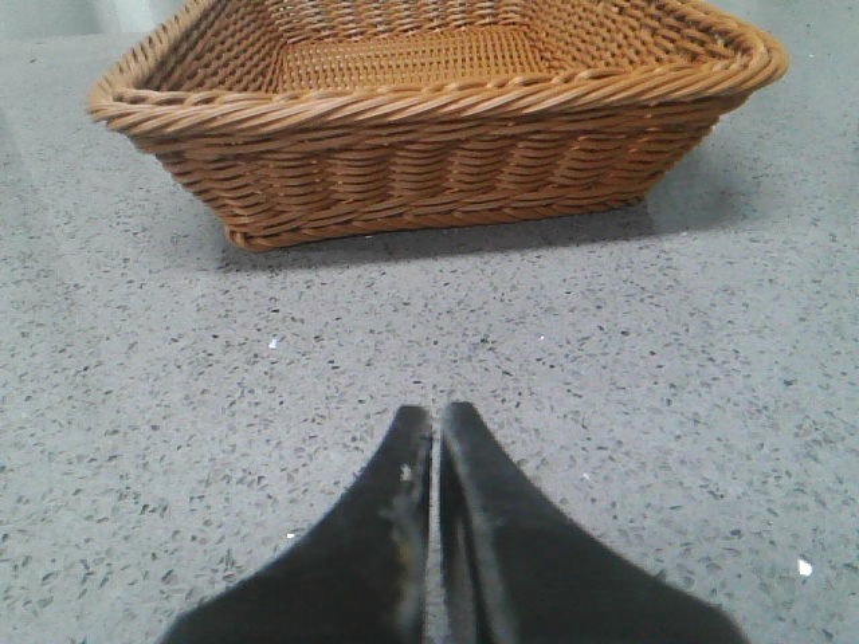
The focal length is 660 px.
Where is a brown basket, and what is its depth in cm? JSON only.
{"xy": [443, 149], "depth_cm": 22.3}
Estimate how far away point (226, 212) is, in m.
0.248
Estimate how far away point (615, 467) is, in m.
0.169
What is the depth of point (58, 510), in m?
0.166
